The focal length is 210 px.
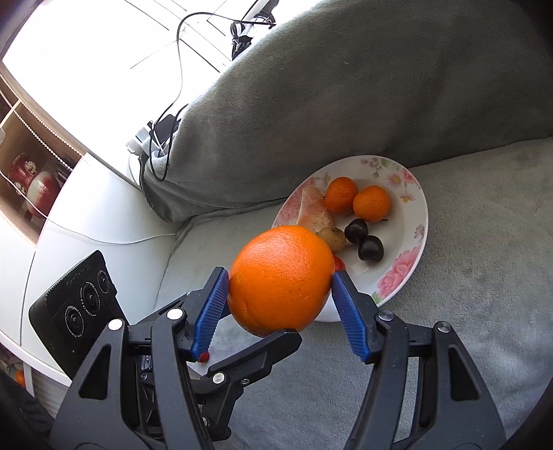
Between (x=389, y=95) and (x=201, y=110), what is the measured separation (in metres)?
0.19

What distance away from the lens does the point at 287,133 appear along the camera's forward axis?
0.702 feet

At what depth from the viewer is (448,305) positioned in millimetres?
115

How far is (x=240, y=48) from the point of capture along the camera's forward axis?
17.9 centimetres

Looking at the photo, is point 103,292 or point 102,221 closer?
point 103,292

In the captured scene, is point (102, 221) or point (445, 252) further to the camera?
point (102, 221)

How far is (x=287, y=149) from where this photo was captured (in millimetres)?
234

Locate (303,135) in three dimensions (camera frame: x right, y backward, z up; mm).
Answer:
(27, -215, 88)

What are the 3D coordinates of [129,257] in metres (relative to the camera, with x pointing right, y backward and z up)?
(-0.403, -0.469, -0.105)

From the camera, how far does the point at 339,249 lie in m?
0.19

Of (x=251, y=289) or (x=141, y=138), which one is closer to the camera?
(x=251, y=289)

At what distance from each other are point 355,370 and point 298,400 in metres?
0.07

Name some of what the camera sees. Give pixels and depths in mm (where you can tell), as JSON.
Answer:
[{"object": "red cherry tomato", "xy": [204, 356]}, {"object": "small brown fruit", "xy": [333, 238], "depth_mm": 187}, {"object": "floral plate", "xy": [414, 221], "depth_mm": 149}, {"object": "large orange", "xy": [280, 280], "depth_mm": 103}, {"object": "power strip", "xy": [145, 142], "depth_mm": 364}, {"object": "white cabinet", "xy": [86, 215]}]

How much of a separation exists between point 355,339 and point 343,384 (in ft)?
0.37

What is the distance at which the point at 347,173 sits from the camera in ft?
0.77

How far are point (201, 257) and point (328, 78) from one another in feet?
1.28

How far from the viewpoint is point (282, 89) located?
0.17 m

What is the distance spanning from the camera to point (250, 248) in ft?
0.39
